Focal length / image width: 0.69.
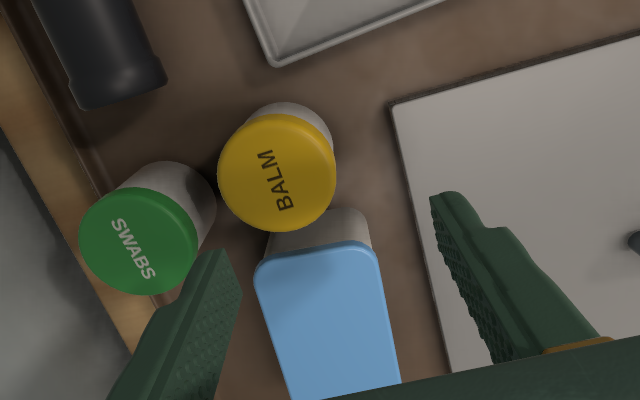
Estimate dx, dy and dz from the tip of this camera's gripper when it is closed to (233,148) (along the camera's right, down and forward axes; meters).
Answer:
(-0.040, -0.038, 0.034)

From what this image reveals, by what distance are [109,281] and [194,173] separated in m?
0.07

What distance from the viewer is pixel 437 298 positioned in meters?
0.26

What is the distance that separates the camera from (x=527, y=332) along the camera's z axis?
0.08 meters

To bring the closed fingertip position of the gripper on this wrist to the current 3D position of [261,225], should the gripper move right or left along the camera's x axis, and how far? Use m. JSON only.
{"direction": "left", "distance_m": 0.030}

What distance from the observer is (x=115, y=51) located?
0.601 ft

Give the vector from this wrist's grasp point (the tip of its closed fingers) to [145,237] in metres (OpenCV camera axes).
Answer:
(-0.081, 0.001, 0.046)

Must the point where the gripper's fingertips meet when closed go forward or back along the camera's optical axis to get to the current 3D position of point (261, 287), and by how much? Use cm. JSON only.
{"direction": "forward", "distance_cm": 5.8}

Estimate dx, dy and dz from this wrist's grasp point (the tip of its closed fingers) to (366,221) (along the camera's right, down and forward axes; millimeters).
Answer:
(22, -4, 97)

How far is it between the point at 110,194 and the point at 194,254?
45 mm

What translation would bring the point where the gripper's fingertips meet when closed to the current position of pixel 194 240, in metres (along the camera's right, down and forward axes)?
(-0.061, 0.002, 0.051)

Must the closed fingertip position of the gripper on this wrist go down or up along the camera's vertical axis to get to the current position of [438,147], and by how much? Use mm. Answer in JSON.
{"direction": "up", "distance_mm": 42}

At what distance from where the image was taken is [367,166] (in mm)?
238

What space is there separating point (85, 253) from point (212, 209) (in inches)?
2.51

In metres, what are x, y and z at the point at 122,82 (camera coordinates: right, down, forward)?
(-0.082, -0.049, 0.185)

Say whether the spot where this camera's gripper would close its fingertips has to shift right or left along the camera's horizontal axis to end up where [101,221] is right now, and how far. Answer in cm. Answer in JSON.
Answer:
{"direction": "left", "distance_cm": 9.9}

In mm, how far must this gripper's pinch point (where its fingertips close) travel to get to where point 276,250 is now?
70

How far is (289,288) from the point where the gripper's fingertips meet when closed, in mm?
66

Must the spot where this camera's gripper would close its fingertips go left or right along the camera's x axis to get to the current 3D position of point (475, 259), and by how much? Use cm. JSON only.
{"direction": "right", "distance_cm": 3.3}

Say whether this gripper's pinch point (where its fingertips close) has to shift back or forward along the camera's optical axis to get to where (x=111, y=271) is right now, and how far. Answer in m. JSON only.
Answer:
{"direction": "forward", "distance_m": 0.053}
